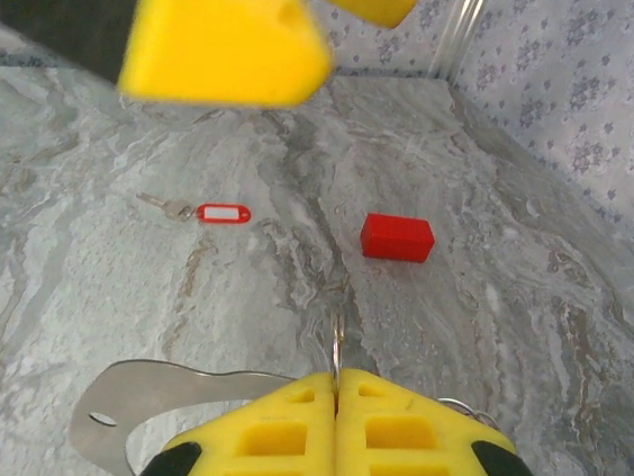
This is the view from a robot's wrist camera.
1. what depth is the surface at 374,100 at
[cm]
64.4 centimetres
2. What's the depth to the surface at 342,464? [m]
0.059 metres
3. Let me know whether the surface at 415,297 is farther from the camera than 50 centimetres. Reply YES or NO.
NO
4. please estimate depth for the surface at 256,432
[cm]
7.3 centimetres
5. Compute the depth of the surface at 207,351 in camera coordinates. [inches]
12.0 inches
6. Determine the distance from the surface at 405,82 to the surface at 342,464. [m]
0.736 metres
